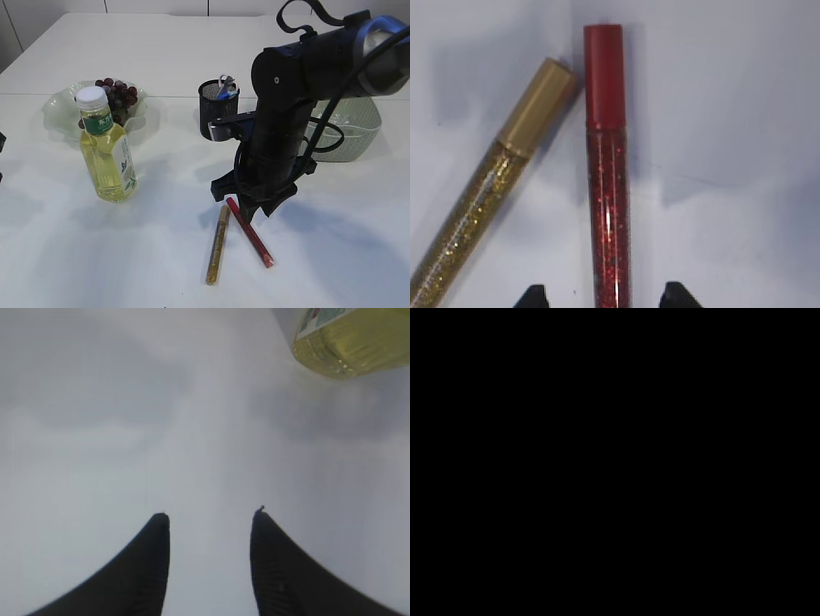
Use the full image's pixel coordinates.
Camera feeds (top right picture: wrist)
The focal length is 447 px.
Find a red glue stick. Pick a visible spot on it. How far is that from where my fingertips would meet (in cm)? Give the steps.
Where the fingertips would meet: pixel (601, 296), depth ≈ 12.1 cm
Red glue stick: pixel (609, 211), depth ≈ 16.0 cm
Forward = object depth - fingertip depth = 16.0 - 12.1 = 3.9 cm
Right of the fingertips ≈ 0.2 cm
Down from the fingertips ≈ -2.2 cm
Distance = √(forward² + right² + down²) = √(3.9² + 0.2² + (-2.2)²) = 4.5 cm
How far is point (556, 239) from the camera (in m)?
0.18
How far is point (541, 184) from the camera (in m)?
0.17
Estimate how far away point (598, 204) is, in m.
0.16
